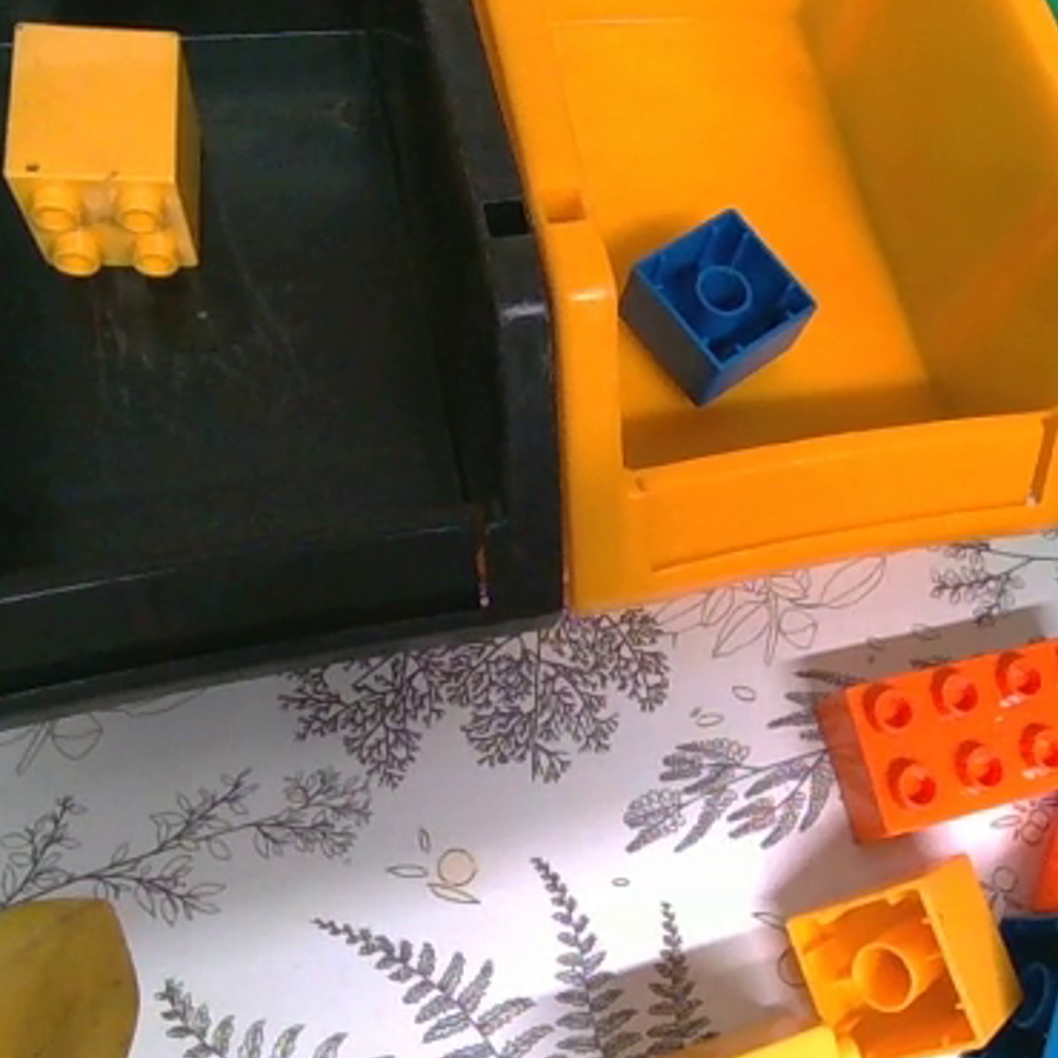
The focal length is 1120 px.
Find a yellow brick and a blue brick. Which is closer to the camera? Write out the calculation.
Yellow brick: pixel (101, 135), depth ≈ 22.4 cm
Blue brick: pixel (713, 304), depth ≈ 26.2 cm
Comparison: 22.4 < 26.2
Closer to the camera: yellow brick
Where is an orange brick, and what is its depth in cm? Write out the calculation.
Location: (979, 733)
Opposite edges: (957, 662), (998, 804)
Size in the image = sqrt((998 - 957)^2 + (804 - 662)^2) = 148 px
Actual size ≈ 3.1 cm
Depth = focal length * actual size / size in the image = 1120 * 3.1 / 148 = 23.5 cm
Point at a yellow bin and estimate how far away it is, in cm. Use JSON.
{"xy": [807, 41], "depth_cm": 31.4}
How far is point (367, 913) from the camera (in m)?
0.217
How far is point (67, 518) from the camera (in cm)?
22.7
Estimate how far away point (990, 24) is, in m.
0.238
